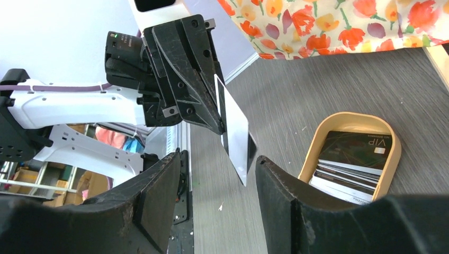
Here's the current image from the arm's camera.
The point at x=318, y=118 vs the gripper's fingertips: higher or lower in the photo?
In the photo, the point at x=318, y=118 appears higher than the gripper's fingertips.
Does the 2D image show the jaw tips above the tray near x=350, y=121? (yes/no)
No.
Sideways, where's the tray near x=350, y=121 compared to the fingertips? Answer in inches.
It comes to 7 in right.
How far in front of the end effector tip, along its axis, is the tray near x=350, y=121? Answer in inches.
That'd be 5 in.
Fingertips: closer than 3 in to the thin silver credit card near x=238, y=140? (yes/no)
yes
